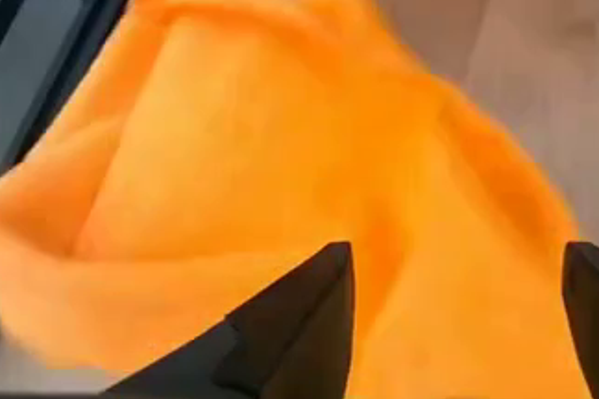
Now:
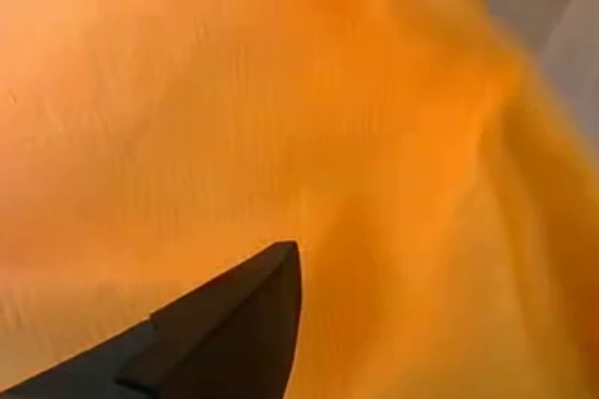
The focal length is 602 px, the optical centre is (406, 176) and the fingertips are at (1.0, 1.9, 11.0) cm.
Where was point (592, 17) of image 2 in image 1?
[490, 58]
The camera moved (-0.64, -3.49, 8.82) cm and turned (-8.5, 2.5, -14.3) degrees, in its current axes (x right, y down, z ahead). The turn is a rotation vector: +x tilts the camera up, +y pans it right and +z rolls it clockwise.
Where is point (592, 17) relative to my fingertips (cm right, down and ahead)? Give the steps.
Same point in image 1: (490, 58)
Lens distortion: small
Without the rotation = (490, 58) rotated by (8.5, -2.5, 14.3) degrees = (505, -14)
Shift in x = 505 − 592 = -87 px
Pixels from centre = 505 − 406 = 99 px
Depth = (focal length × move right − pixels from centre × move ahead) / shift = (602 × (-0.64) − 99 × 8.82) / (-87) = (-385.28 − 873.18) / (-87) = -1258.46 / (-87) = 14.5 cm
Right of the camera = (x − centre x) × depth / focal length = (592 − 406) × 14.5 / 602 = 4.5 cm
Down from the camera = (y − centre y) × depth / focal length = (17 − 176) × 14.5 / 602 = -3.8 cm
Offset = (right, down, depth) − fingertips = (4.5, -3.8, 14.5) − (1.0, 1.9, 11.0) = (3.5, -5.7, 3.5) cm
If I closed now, would that point be between the fingertips? no
